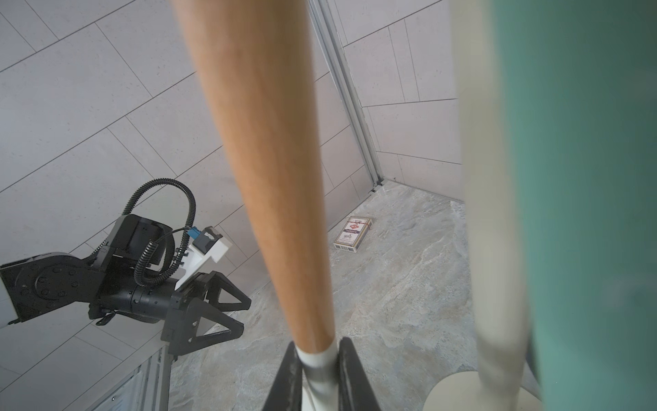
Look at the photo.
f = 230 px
Q: Homework: given the wrist camera view, must the robot's hand move up or down to point directly at the wooden handle? Answer in a sentence.
A: To aim directly at the wooden handle, the end effector must shift, in its own camera frame, up.
Q: need to line the fingers up with the wooden handle, which way, left or right? Answer in a sentence.
A: To line up with the wooden handle, the gripper must shift left.
